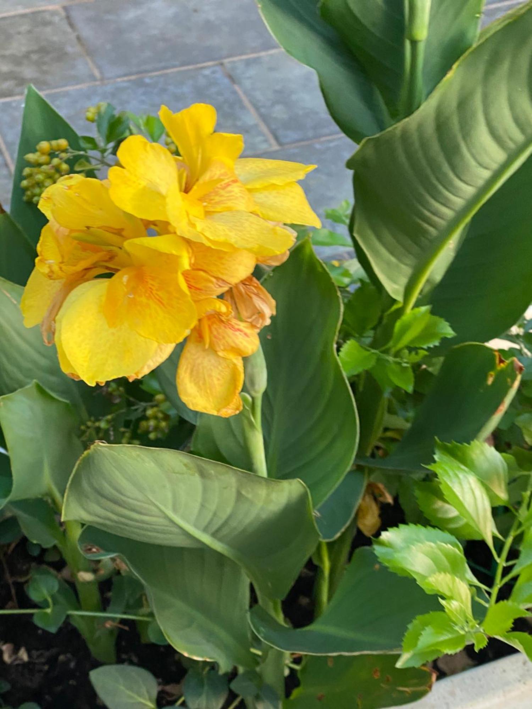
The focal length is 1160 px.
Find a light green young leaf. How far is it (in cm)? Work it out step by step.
Location: (422, 552)
Opposite edges: (374, 541), (466, 563)
Size in pixels = √((466 − 374)² + (563 − 541)²) = 95 px
Actual size ≈ 6.6 cm
Distance from the camera = focal length × actual size ÷ size in pixels = 1160 × 6.6 ÷ 95 = 80.6 cm
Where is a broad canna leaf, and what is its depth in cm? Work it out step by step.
Location: (298, 385)
Opposite edges: (289, 476), (308, 242)
Size in pixels = √((308 − 289)² + (476 − 242)²) = 235 px
Actual size ≈ 20.4 cm
Distance from the camera = focal length × actual size ÷ size in pixels = 1160 × 20.4 ÷ 235 = 100.7 cm
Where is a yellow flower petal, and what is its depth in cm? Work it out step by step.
Location: (98, 339)
Opposite edges: (65, 300), (130, 374)
Size in pixels = √((130 − 65)² + (374 − 300)²) = 98 px
Actual size ≈ 6.1 cm
Distance from the camera = focal length × actual size ÷ size in pixels = 1160 × 6.1 ÷ 98 = 72.2 cm
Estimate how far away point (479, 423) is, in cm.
101.6
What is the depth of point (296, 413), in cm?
103.8
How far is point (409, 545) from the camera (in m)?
0.805
